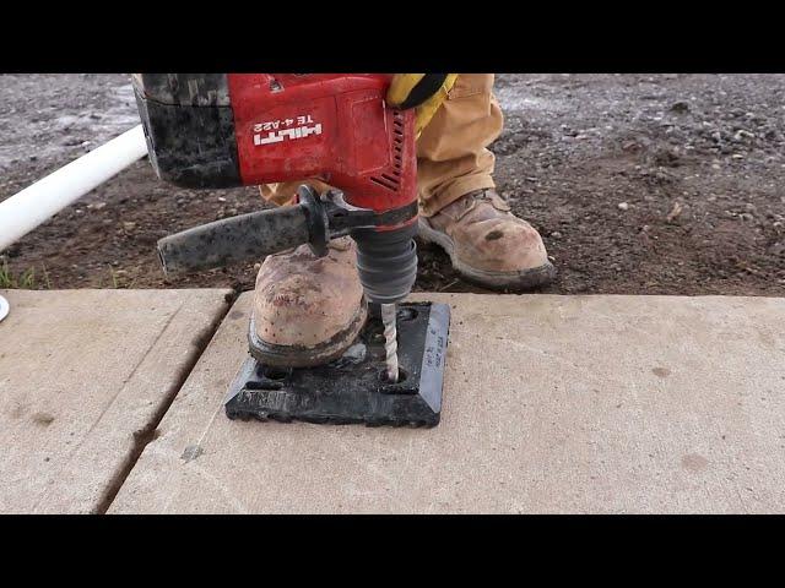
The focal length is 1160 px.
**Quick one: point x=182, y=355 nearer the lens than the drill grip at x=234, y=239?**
No.

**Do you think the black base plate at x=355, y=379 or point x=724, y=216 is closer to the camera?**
The black base plate at x=355, y=379.

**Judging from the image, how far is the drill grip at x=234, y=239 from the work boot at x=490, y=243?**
43.9 centimeters.

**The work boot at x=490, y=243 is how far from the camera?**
131.1 centimeters.

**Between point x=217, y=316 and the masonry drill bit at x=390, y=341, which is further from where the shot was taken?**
Point x=217, y=316.

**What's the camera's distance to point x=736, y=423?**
105.9 centimeters.

